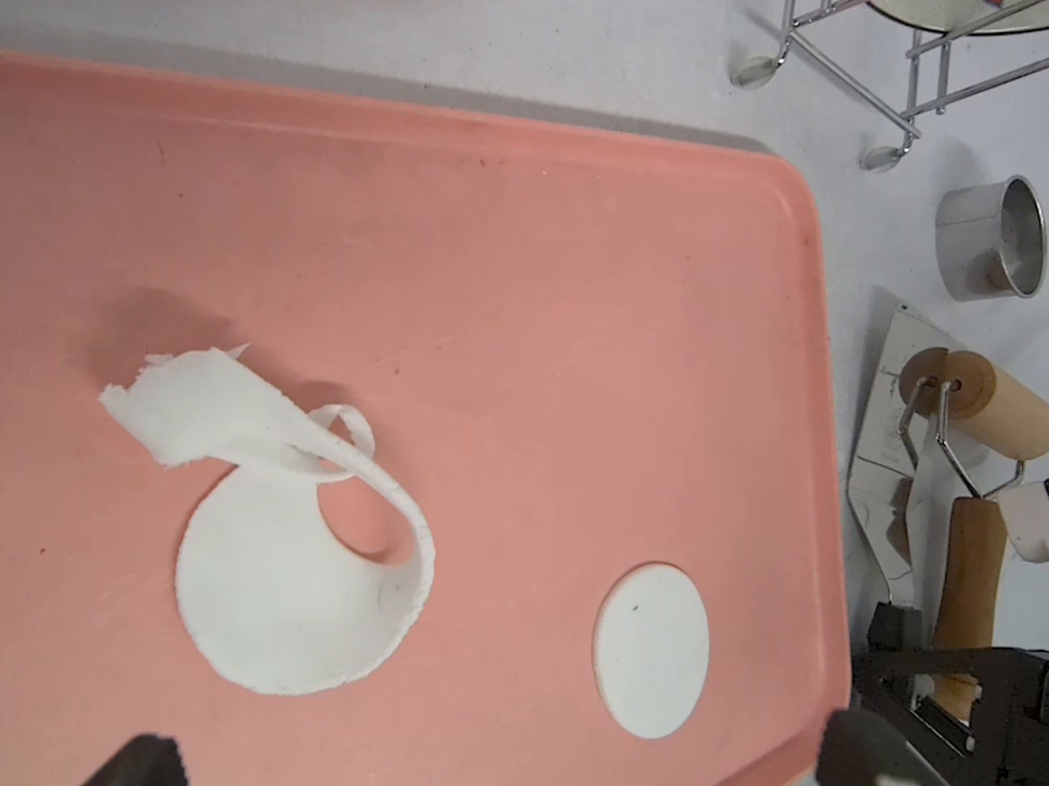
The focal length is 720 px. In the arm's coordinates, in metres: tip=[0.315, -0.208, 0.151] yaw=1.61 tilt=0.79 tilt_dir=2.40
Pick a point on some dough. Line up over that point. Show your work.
Dough: pixel (285, 582)
Going straight down, the gripper lands at: (187, 564)
Error right in the picture ≈ 0.028 m
Error up in the picture ≈ -0.009 m
Picture right, in the arm's axes = (cos(yaw), sin(yaw)) = (cos(1.61), sin(1.61)) = (-0.039, 0.999)
Picture up, in the arm's axes = (-sin(yaw), cos(yaw)) = (-0.999, -0.039)
Move = error right × picture right + error up × picture up = 0.028 × (-0.039, 0.999) + (-0.009) × (-0.999, -0.039) = (0.008, 0.028) m
Target = tip + move = (0.315, -0.208) + (0.008, 0.028) = (0.323, -0.180) m
Length of the move = √(0.008² + 0.028²) = 0.029 m
Lined up before moving (within 0.02 m)? 0.029 ≥ 0.02, so no
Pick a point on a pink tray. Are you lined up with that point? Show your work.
Pink tray: pixel (518, 236)
Going straight down, the gripper lands at: (187, 564)
Error right in the picture ≈ 0.119 m
Error up in the picture ≈ 0.098 m
Picture right, in the arm's axes = (cos(yaw), sin(yaw)) = (cos(1.61), sin(1.61)) = (-0.039, 0.999)
Picture up, in the arm's axes = (-sin(yaw), cos(yaw)) = (-0.999, -0.039)
Move = error right × picture right + error up × picture up = 0.119 × (-0.039, 0.999) + 0.098 × (-0.999, -0.039) = (-0.103, 0.115) m
Target = tip + move = (0.315, -0.208) + (-0.103, 0.115) = (0.212, -0.093) m
Length of the move = √((-0.103)² + 0.115²) = 0.154 m
Lined up (within 0.02 m)? 0.154 ≥ 0.02, so no
